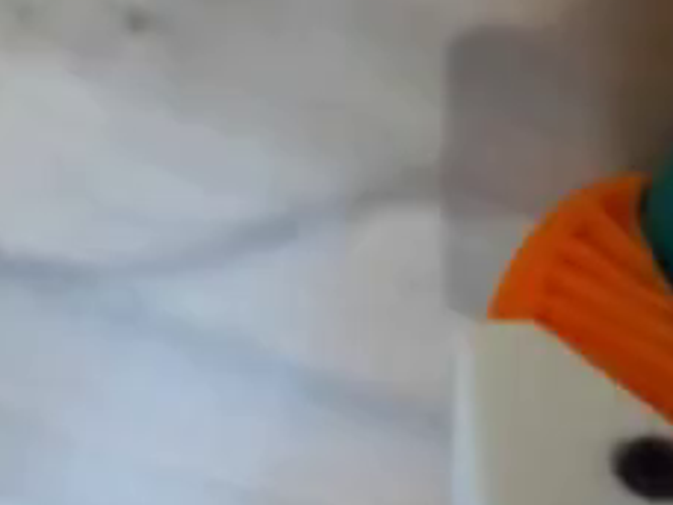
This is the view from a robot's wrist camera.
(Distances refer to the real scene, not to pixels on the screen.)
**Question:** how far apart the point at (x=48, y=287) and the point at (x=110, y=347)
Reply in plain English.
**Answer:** A string stretched from the point at (x=48, y=287) to the point at (x=110, y=347) would measure 0.018 m.

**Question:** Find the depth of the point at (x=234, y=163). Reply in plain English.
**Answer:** The point at (x=234, y=163) has a depth from the camera of 0.201 m.

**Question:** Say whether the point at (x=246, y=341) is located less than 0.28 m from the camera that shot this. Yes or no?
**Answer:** Yes.

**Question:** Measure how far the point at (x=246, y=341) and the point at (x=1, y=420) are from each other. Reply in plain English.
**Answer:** A straight line from the point at (x=246, y=341) to the point at (x=1, y=420) would be 0.063 m long.

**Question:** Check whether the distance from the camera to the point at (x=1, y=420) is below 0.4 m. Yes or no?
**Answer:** Yes.

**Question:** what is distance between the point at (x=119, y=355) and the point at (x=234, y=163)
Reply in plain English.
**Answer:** The point at (x=119, y=355) and the point at (x=234, y=163) sit about 0.055 m from each other.

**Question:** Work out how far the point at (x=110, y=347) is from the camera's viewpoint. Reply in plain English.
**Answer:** The point at (x=110, y=347) lies at roughly 0.230 m from the camera.

